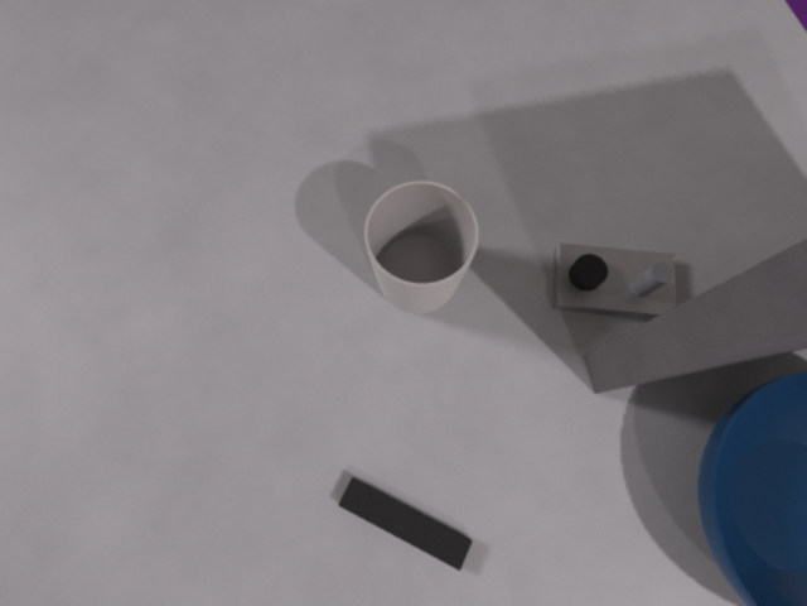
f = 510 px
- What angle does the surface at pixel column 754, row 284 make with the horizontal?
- 90 deg
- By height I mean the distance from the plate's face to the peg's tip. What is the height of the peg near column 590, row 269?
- 10 mm
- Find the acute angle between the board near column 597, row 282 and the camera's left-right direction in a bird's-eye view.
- 6 deg
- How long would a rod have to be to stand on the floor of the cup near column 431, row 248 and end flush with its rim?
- 59 mm
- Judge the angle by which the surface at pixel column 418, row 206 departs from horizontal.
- 87 deg
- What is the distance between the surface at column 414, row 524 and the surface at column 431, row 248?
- 160 mm
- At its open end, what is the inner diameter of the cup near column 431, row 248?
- 55 mm
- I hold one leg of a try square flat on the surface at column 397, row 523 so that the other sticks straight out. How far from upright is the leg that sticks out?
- 0 deg
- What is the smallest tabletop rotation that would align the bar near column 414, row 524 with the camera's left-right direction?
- 26 deg
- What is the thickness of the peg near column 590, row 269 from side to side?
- 20 mm
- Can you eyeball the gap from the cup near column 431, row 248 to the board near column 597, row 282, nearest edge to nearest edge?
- 59 mm
